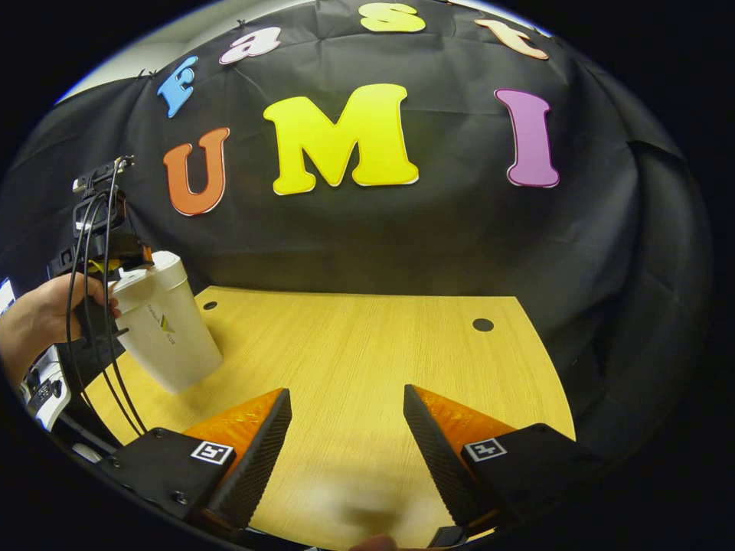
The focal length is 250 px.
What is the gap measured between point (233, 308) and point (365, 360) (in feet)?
1.570

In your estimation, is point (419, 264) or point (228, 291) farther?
point (228, 291)

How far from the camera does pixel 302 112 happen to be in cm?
46.1

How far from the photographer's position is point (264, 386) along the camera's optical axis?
0.405 m

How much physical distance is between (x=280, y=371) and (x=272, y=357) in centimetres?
5.4

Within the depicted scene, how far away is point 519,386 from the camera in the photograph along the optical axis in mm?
348

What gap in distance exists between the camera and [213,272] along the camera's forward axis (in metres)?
0.745

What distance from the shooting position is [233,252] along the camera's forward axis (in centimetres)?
68.3

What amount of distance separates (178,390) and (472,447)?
0.561m

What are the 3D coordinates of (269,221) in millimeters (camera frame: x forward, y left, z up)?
(612, 263, 168)

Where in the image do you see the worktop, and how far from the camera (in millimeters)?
(378,344), 517 millimeters

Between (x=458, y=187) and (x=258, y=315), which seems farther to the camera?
(x=258, y=315)

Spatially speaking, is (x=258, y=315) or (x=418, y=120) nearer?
(x=418, y=120)

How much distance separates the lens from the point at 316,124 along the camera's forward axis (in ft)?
1.545

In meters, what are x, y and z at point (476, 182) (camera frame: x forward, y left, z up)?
(0.475, -0.247, 0.235)

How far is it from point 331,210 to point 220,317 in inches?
19.06

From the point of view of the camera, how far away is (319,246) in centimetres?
63.1

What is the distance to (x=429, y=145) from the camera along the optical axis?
1.504ft
